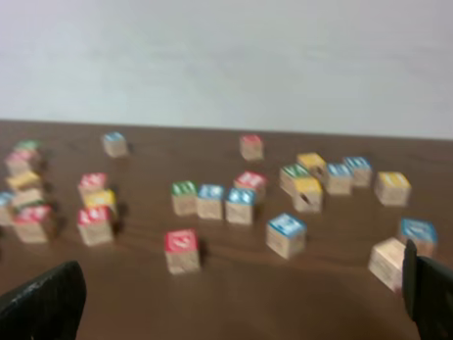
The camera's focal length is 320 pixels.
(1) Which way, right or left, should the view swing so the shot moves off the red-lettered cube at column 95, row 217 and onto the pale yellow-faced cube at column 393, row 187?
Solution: Right
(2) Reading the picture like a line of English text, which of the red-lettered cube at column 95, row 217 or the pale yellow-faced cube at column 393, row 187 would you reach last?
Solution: The pale yellow-faced cube
